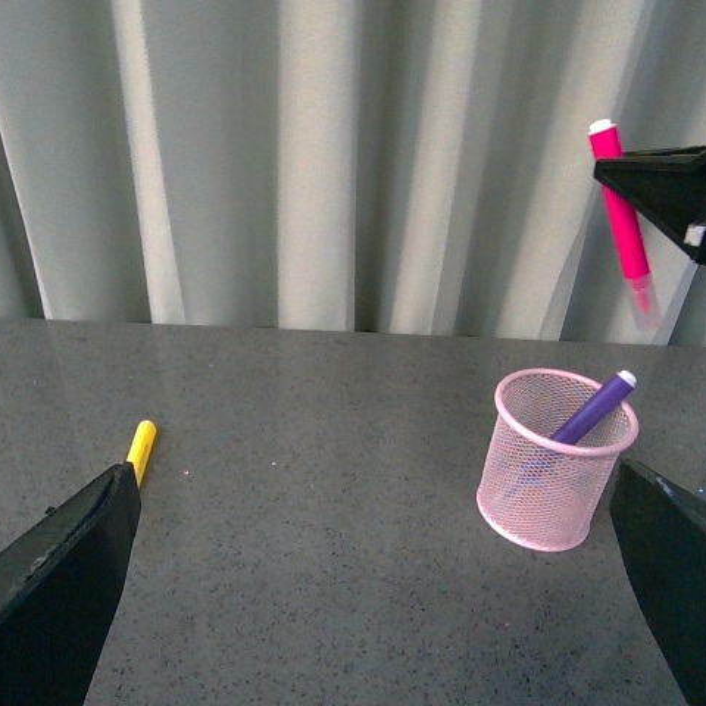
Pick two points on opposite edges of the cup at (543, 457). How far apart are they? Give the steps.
Real size ≈ 12.6 cm
Endpoints: (505, 535), (584, 376)
Size in pixels = √((584 - 505)² + (535 - 376)²) = 178 px
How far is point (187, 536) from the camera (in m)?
0.409
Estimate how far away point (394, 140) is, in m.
0.593
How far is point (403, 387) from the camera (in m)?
0.581
